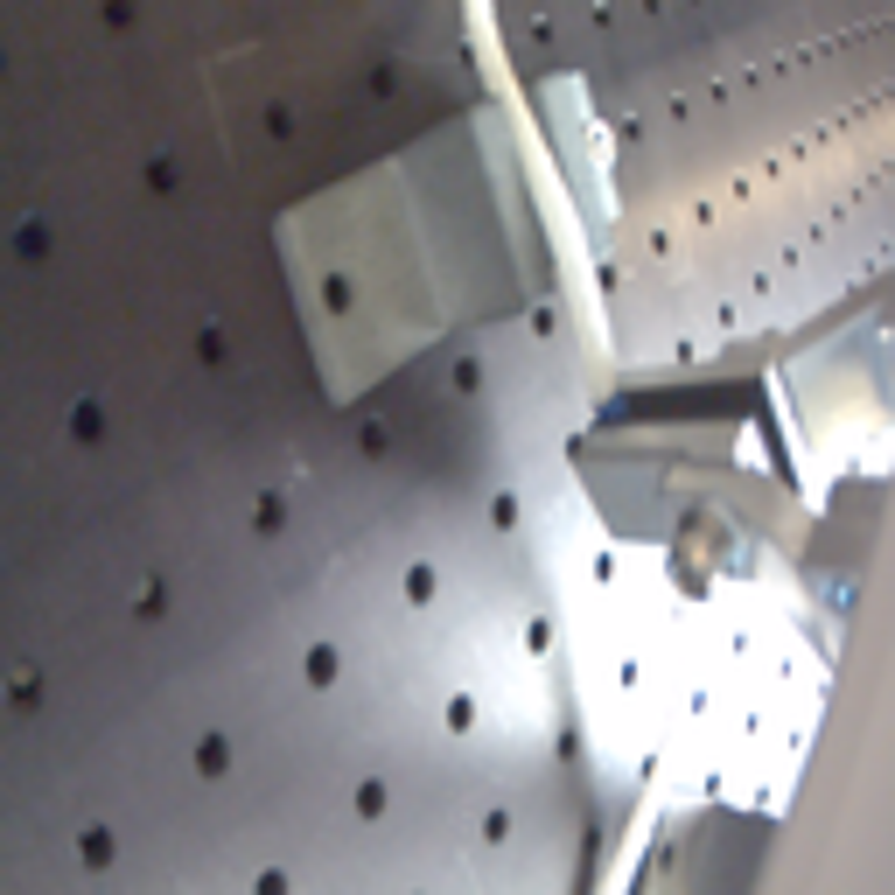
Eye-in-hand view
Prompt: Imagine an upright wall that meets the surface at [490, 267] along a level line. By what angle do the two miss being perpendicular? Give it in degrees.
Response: 85°

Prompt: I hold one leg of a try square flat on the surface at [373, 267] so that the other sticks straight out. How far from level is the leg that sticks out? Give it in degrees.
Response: 89°

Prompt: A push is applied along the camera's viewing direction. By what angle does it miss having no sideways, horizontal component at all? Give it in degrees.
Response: 35°

